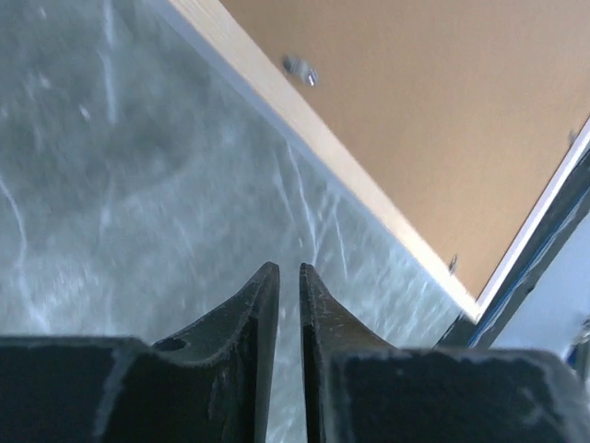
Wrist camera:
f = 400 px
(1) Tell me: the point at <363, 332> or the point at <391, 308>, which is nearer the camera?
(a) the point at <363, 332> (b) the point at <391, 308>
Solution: (a) the point at <363, 332>
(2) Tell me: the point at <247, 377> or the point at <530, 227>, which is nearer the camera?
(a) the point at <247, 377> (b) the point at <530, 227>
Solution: (a) the point at <247, 377>
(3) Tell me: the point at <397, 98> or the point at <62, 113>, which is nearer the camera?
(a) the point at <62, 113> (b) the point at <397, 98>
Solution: (a) the point at <62, 113>
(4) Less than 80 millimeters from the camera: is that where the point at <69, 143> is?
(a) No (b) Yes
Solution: (a) No
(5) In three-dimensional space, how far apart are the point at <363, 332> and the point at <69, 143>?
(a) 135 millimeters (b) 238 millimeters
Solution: (a) 135 millimeters
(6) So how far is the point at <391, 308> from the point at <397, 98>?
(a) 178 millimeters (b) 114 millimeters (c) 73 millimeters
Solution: (a) 178 millimeters
